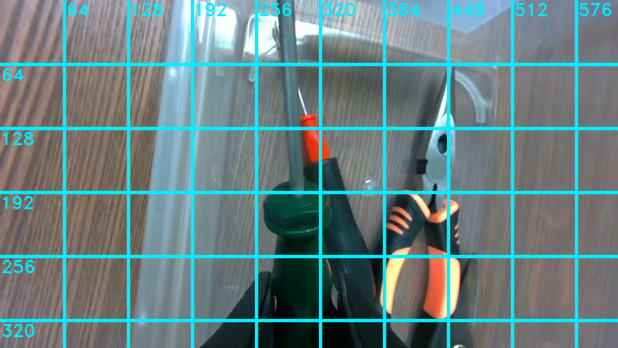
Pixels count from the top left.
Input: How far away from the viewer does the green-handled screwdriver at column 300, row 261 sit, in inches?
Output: 3 inches
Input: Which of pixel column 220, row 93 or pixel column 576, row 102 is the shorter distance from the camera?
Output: pixel column 220, row 93
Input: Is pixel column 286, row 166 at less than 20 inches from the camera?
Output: yes
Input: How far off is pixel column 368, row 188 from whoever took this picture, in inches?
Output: 7 inches
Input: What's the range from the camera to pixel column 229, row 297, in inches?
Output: 6 inches
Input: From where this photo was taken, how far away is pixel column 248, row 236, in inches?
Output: 6 inches
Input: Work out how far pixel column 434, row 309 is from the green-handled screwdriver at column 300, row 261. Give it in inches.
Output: 5 inches
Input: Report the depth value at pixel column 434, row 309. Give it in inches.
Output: 7 inches
